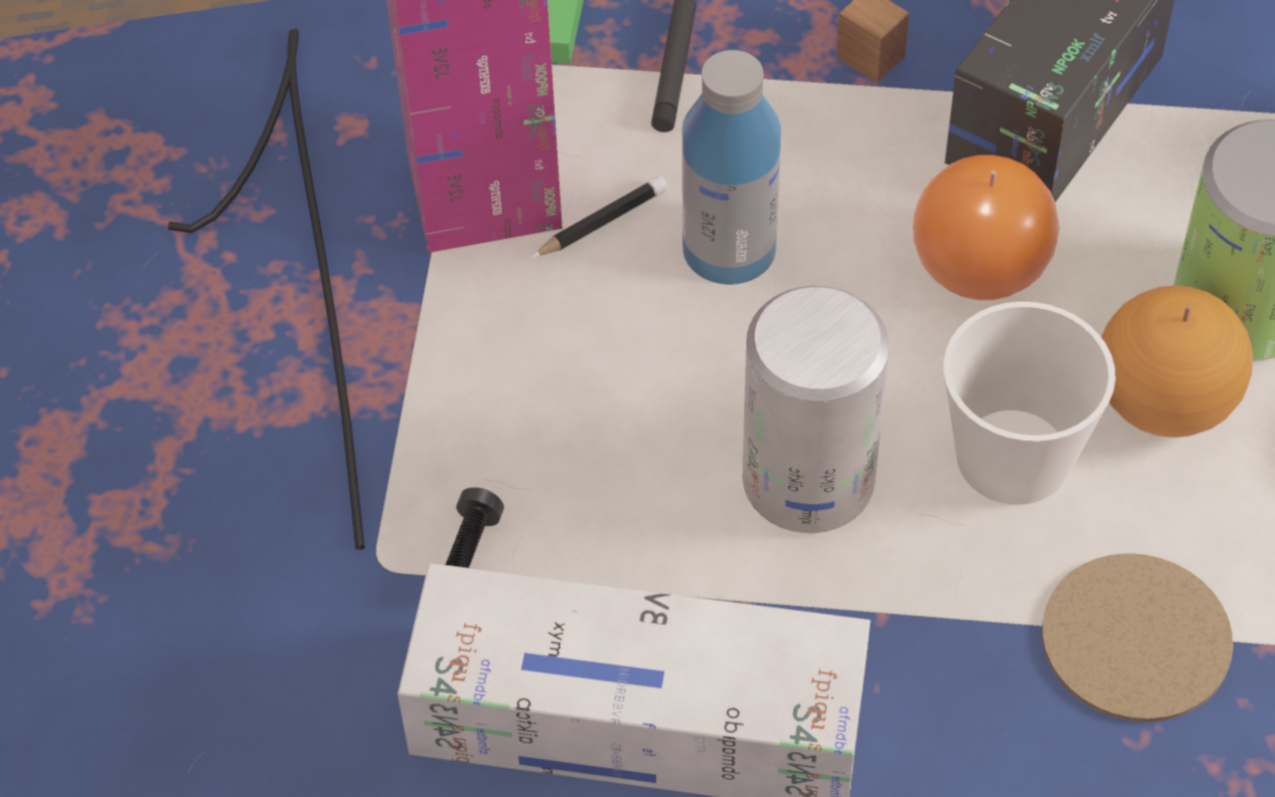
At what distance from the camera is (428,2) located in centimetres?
125.4

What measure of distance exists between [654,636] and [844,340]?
6.35 inches

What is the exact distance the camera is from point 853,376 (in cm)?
120.8

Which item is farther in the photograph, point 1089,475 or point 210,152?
point 210,152

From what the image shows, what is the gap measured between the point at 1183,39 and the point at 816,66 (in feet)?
0.680

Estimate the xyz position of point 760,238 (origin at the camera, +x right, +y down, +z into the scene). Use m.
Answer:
(0.064, -0.083, 1.368)

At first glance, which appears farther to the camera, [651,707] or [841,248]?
[841,248]

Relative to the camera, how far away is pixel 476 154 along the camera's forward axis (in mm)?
1350

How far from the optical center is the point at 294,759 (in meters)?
1.239

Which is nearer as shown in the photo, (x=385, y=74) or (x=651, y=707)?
(x=651, y=707)

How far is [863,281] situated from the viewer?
1392 millimetres

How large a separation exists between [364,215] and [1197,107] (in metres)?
0.460

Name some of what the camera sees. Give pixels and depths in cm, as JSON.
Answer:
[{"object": "block", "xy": [872, 37], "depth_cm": 144.4}, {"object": "can", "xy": [813, 407], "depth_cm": 121.0}]

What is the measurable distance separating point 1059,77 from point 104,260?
51.2 centimetres

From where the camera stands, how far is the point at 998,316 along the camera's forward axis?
1.289 metres

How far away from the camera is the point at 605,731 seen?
3.897 feet

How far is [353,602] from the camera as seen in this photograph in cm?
128.7

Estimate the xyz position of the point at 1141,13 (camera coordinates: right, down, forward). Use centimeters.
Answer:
(26.5, -20.2, 139.3)
